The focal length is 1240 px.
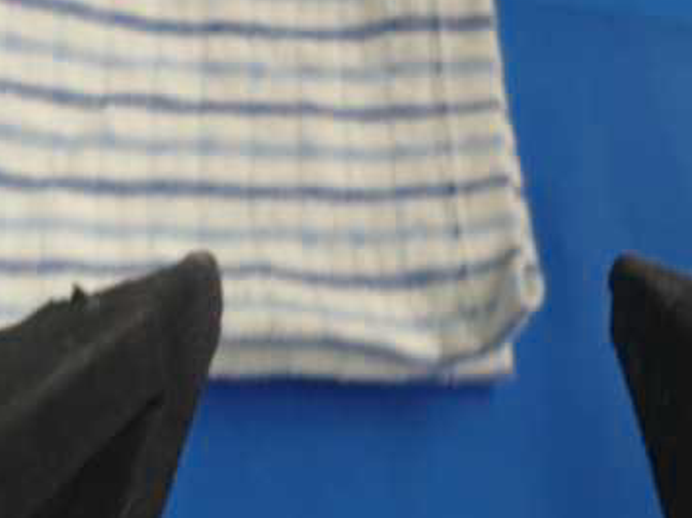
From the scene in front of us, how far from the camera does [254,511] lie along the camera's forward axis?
310mm

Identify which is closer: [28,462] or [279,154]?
[28,462]

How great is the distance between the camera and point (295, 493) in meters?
0.31

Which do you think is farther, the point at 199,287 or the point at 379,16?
the point at 379,16

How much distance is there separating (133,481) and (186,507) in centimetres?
17.6

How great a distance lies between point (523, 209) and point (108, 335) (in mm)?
231

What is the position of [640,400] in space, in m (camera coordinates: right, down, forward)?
(0.036, 0.017, 0.149)

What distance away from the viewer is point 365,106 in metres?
0.36

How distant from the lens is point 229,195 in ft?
1.11

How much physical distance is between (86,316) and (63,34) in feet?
0.75

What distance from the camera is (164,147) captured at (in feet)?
1.11

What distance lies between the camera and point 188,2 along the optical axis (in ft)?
1.18

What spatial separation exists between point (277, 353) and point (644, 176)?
133mm

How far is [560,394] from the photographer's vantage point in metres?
0.34

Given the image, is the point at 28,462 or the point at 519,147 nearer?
the point at 28,462

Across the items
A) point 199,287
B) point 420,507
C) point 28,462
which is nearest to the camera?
point 28,462

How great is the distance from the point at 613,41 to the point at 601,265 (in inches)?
3.27

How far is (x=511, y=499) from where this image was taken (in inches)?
12.64

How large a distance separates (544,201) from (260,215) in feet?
0.28

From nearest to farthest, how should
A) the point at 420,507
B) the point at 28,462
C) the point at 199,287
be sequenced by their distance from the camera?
1. the point at 28,462
2. the point at 199,287
3. the point at 420,507

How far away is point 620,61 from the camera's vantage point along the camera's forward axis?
15.43 inches

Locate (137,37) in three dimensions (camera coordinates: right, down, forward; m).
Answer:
(-0.059, -0.063, 0.353)

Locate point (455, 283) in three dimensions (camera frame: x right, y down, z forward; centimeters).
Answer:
(2.9, 0.7, 32.9)
